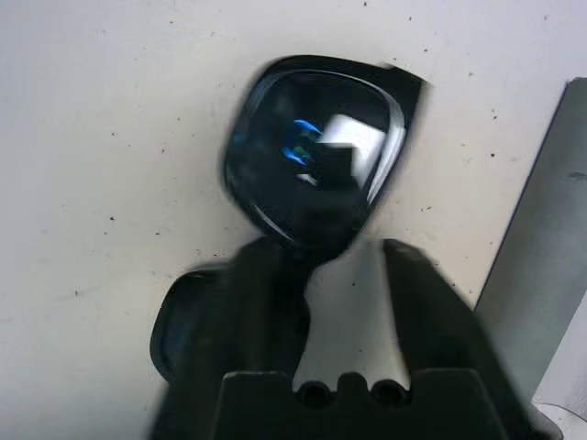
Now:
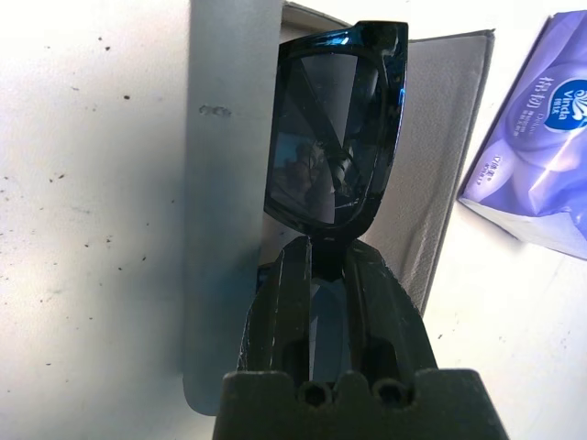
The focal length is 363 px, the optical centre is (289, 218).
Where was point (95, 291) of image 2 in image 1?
hidden
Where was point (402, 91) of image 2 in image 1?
moved
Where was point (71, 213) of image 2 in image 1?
[430, 233]
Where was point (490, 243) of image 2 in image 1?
out of view
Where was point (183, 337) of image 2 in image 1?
hidden
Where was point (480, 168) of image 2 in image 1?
out of view
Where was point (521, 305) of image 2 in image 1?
out of view
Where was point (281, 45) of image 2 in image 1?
out of view
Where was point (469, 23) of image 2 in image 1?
out of view
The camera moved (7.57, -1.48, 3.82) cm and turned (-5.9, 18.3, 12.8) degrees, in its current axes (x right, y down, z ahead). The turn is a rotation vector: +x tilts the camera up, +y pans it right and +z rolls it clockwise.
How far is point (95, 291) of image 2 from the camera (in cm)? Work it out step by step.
Same point in image 1: hidden, so can't triangulate
Depth ≈ 12.6 cm
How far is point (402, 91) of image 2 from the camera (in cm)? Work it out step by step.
Same point in image 1: it moved, so can't triangulate
Depth ≈ 9.9 cm
